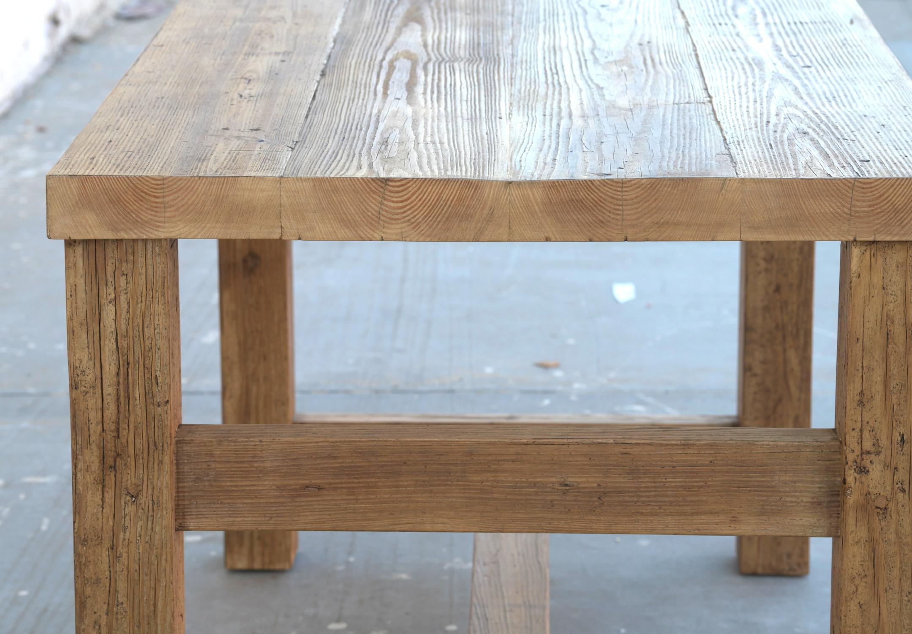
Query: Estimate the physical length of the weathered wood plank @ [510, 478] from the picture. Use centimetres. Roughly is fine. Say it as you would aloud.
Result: sixty-seven centimetres
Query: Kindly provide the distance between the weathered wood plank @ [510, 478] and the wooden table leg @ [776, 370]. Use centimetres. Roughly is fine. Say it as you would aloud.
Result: seventy-seven centimetres
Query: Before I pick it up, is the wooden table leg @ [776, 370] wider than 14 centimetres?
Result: no
